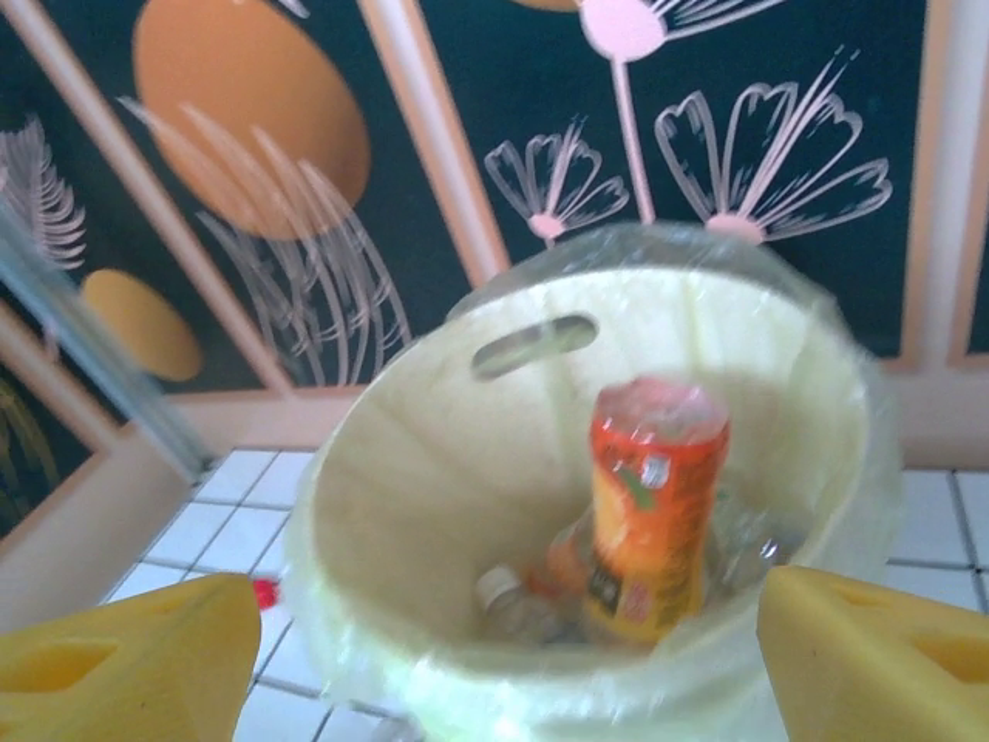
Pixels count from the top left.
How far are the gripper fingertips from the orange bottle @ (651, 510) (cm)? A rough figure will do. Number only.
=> 20
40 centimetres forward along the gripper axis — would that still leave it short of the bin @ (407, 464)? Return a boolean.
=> False
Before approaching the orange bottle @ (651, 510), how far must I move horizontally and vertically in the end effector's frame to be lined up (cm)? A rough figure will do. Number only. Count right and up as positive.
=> [7, -11]
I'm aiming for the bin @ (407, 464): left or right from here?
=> left
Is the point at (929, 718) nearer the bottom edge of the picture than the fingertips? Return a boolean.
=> True
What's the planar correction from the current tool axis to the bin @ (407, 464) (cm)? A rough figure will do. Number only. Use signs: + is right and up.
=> [-6, -15]
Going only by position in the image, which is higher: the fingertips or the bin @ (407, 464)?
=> The bin @ (407, 464)
